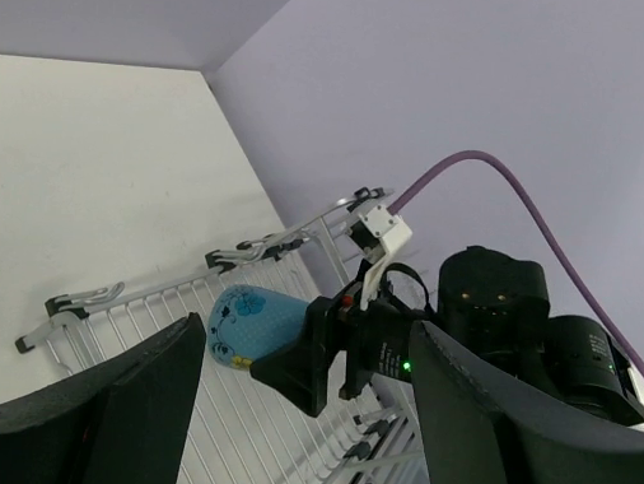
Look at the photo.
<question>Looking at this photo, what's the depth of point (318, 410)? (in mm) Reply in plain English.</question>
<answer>The depth of point (318, 410) is 394 millimetres.</answer>
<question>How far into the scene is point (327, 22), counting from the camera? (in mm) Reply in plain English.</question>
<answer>From the viewpoint of this photo, point (327, 22) is 804 millimetres away.</answer>
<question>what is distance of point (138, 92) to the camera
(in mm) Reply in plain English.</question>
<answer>The camera sees point (138, 92) at a depth of 735 millimetres.</answer>
